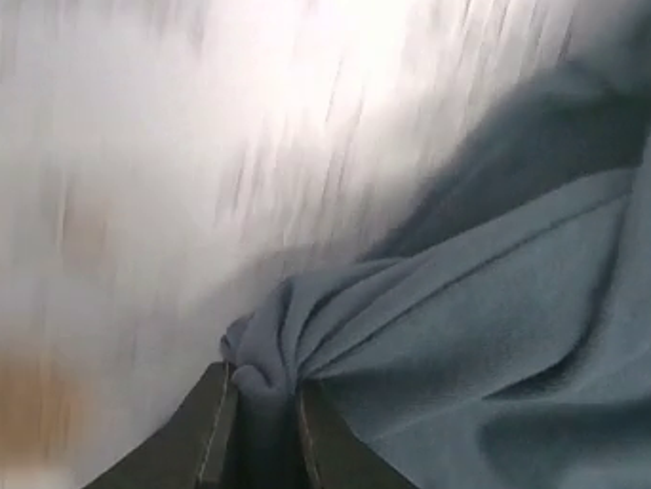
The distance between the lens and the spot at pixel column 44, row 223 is 136 millimetres.
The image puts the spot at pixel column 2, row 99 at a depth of 128 millimetres.
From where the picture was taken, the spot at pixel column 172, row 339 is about 148 millimetres away.
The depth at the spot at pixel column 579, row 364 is 140 millimetres.
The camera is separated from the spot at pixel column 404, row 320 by 137 millimetres.
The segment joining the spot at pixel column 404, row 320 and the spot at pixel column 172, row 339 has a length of 47 millimetres.
